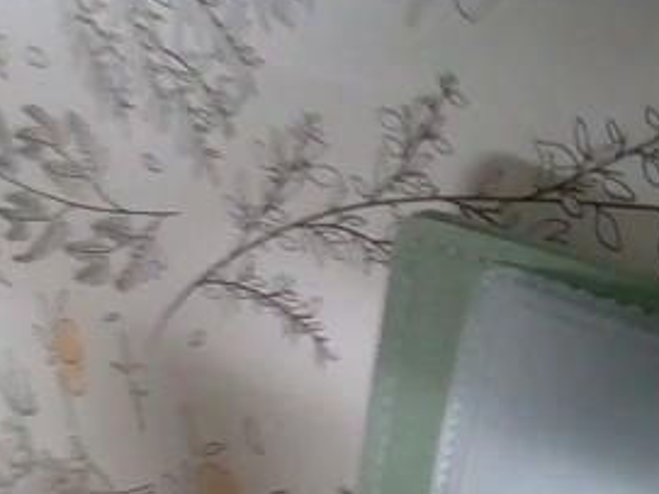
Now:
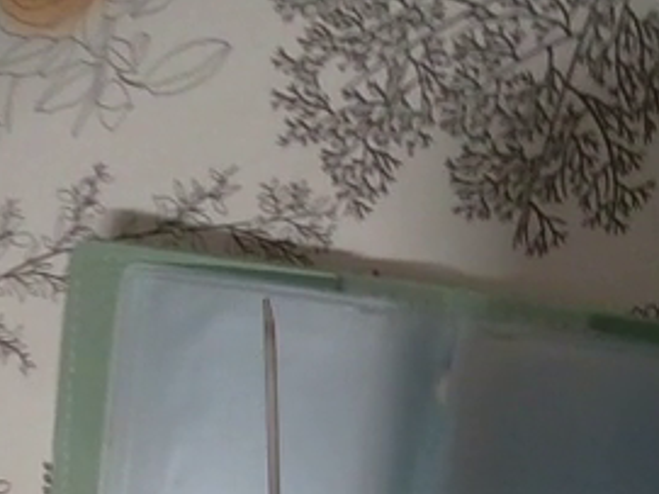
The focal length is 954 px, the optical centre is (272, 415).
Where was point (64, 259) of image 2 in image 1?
[384, 215]
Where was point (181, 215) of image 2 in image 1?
[580, 177]
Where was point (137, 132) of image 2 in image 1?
[515, 28]
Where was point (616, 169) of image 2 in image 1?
out of view
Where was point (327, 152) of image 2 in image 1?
out of view
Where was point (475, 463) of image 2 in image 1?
out of view
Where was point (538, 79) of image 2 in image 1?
out of view
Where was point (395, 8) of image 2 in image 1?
out of view
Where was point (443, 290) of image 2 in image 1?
out of view
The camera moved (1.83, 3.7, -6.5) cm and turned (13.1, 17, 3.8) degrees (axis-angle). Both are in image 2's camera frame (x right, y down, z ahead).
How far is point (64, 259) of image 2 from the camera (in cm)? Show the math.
Same point in image 1: (384, 215)
Lens distortion: small
With the camera's turn undone = (384, 215) rotated by (-13.1, -17, -3.8) degrees = (92, 439)
Disparity in y = 439 - 259 = 180 px
Pixels from centre = 439 - 415 = 24 px
Depth = (focal length * move down - pixels from centre * move ahead) / disparity = (954 * 3.7 - 24 * (-6.5)) / 180 = (3529.8 - (-156)) / 180 = 3685.8 / 180 = 20.5 cm
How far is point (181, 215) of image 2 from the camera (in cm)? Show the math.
Same point in image 1: (580, 177)
Lens distortion: small
With the camera's turn undone = (580, 177) rotated by (-13.1, -17, -3.8) degrees = (273, 398)
Disparity in y = 398 - 215 = 183 px
Pixels from centre = 398 - 415 = -17 px
Depth = (focal length * move down - pixels from centre * move ahead) / disparity = (954 * 3.7 - (-17) * (-6.5)) / 183 = (3529.8 - 110.5) / 183 = 3419.3 / 183 = 18.7 cm
